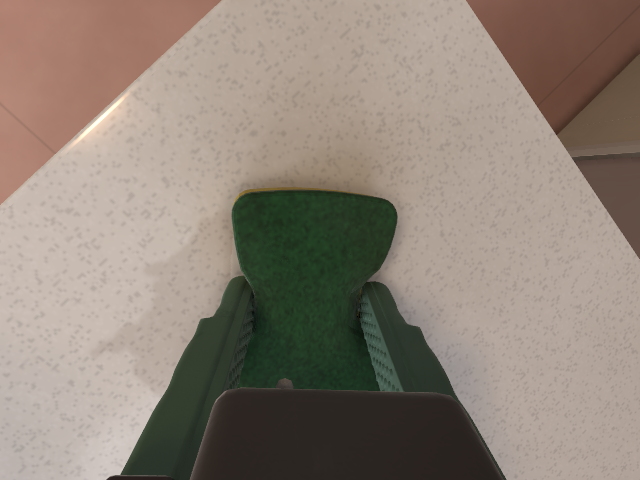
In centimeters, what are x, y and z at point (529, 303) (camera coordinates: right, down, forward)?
(11.5, 3.5, 20.9)

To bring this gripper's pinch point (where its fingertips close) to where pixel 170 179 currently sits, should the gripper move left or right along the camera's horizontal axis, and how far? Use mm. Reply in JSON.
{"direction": "left", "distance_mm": 59}

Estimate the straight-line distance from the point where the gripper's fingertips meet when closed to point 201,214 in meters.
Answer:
0.059

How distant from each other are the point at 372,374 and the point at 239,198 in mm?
91

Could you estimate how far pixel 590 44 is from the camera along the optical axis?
47.07 inches

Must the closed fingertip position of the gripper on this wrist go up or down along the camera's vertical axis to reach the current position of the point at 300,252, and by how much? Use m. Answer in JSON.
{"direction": "up", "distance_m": 0.020}

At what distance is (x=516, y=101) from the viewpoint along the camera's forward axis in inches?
7.44

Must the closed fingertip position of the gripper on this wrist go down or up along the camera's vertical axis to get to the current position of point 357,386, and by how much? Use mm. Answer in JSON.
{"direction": "down", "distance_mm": 37}

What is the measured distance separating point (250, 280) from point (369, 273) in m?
0.048

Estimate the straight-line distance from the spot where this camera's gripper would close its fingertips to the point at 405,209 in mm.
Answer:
64

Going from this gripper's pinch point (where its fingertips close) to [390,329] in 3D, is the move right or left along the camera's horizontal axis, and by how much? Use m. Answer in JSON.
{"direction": "right", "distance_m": 0.028}

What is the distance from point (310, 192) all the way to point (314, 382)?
77 millimetres

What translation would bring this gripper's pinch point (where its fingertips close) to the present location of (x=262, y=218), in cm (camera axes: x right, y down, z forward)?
(-1.6, -3.3, -2.6)

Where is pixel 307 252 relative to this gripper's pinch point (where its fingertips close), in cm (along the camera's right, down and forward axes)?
(0.0, -2.0, -2.1)

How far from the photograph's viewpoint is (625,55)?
1.226 meters

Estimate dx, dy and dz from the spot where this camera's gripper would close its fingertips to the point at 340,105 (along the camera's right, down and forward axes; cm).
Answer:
(1.4, -8.5, 0.6)

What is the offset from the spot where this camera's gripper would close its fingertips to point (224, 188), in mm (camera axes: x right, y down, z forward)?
(-37, -47, 1)

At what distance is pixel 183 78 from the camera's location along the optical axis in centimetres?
15.8

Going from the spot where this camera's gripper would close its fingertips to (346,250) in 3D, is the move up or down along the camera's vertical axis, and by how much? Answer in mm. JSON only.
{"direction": "up", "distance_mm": 21}

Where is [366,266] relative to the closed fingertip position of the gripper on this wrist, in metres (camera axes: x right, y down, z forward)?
(0.024, -0.014, -0.013)
